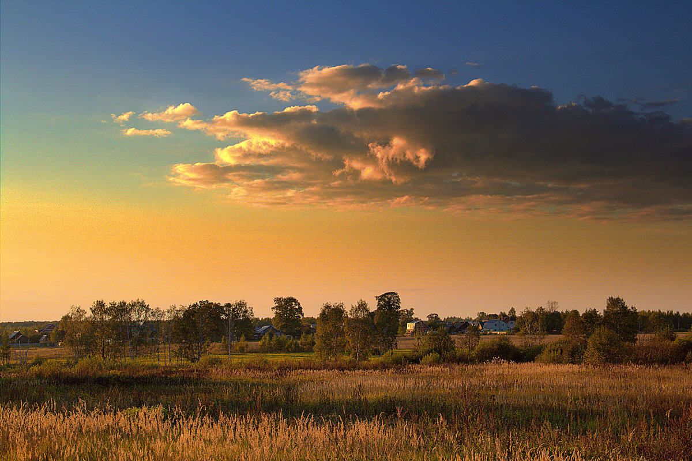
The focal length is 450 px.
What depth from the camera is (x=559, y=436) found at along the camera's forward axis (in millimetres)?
10945

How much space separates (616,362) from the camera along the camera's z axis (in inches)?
1451

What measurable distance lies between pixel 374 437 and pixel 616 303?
64.5 meters

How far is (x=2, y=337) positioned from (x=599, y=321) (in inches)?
3441

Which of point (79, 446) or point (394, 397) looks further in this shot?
point (394, 397)

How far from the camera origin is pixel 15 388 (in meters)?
23.1

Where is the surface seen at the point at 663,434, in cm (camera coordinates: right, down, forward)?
(771, 496, 1103)

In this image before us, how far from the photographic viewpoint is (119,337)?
7212 centimetres

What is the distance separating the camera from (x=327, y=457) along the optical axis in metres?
8.04

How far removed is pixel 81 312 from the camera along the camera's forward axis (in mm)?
79375

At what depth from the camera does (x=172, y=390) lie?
24.5m

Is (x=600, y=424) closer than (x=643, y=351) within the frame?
Yes

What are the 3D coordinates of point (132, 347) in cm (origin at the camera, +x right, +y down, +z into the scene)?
(-3563, 1962, 7600)

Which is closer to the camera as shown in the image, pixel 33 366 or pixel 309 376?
pixel 309 376

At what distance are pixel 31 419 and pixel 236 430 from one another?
201 inches

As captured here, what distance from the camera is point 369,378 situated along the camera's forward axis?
1076 inches

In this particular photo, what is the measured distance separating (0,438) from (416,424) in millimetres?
8881

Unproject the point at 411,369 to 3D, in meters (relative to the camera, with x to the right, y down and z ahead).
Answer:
(5.27, 11.20, 36.56)

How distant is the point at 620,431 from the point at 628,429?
0.51 meters

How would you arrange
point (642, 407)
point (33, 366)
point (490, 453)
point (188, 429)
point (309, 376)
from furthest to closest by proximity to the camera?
1. point (33, 366)
2. point (309, 376)
3. point (642, 407)
4. point (188, 429)
5. point (490, 453)

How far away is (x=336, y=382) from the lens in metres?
24.9

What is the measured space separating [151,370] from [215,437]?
3182cm

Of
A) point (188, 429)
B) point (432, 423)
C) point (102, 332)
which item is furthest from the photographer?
point (102, 332)
